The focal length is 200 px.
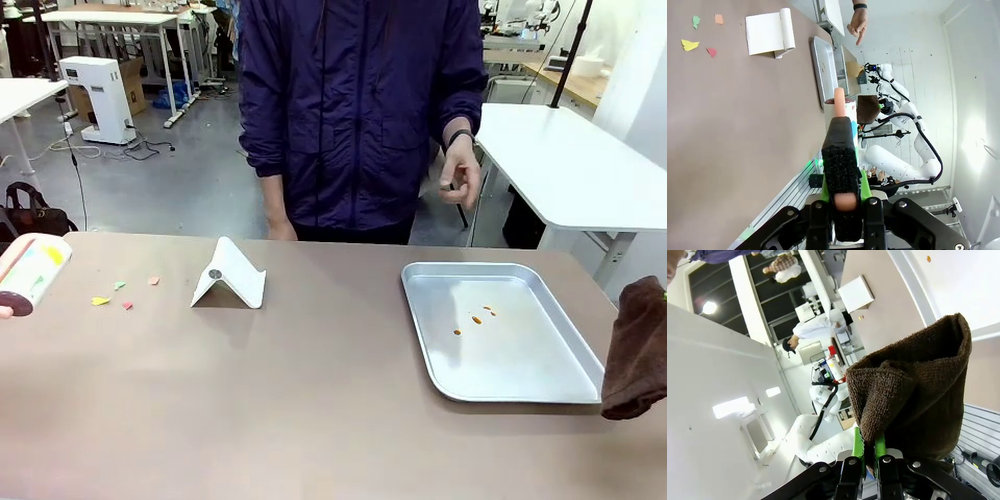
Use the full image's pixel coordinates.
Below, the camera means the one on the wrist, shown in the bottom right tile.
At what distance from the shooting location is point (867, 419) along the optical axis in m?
0.12

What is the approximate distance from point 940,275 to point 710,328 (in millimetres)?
3283

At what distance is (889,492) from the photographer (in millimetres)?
70

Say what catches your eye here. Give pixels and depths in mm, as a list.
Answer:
- dark brown terry cloth [914, 386]: 106 mm

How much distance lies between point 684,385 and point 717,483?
3.654ft

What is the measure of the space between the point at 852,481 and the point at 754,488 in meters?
2.72

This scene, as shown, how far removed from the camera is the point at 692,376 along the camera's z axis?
6.259ft

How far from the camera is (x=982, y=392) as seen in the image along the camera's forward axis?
293mm

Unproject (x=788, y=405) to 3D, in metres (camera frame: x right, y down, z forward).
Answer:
(-1.261, 0.835, 5.374)

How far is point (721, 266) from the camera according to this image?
16.049 feet

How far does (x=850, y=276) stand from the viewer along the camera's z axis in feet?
2.64

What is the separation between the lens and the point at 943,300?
315 millimetres

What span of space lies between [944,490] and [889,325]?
623 mm

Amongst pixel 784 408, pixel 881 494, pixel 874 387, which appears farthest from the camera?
pixel 784 408

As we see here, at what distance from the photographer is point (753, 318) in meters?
5.31

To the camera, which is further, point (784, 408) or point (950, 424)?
point (784, 408)

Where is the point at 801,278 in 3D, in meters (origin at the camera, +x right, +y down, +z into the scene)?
(-0.937, -2.906, 5.413)

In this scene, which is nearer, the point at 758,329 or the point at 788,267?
the point at 788,267
